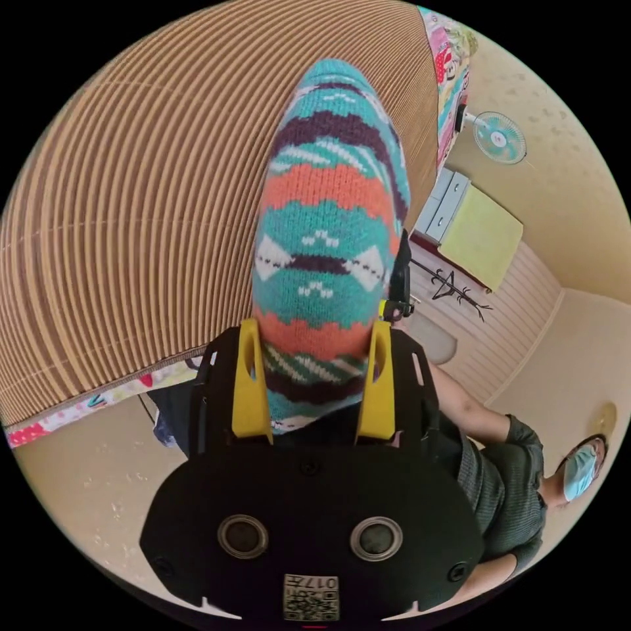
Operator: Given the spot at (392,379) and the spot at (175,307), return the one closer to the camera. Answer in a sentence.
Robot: Of the spot at (175,307) and the spot at (392,379), the one nearer the lens is the spot at (392,379).
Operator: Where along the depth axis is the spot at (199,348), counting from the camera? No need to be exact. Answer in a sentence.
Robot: The camera is separated from the spot at (199,348) by 19 centimeters.
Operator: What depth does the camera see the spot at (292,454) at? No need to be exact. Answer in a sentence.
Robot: The spot at (292,454) is at a depth of 5 centimeters.
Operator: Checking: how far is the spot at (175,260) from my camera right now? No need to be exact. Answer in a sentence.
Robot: The spot at (175,260) has a depth from the camera of 12 centimeters.
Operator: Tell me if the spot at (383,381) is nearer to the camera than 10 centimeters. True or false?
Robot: True
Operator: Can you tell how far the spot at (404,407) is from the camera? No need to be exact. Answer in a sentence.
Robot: The image puts the spot at (404,407) at a depth of 7 centimeters.
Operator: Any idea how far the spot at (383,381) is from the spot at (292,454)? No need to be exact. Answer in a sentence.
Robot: The spot at (292,454) lies at a distance from the spot at (383,381) of about 5 centimeters.
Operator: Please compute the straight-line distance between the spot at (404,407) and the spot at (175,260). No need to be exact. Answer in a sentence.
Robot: The straight-line distance between the spot at (404,407) and the spot at (175,260) is 18 centimeters.
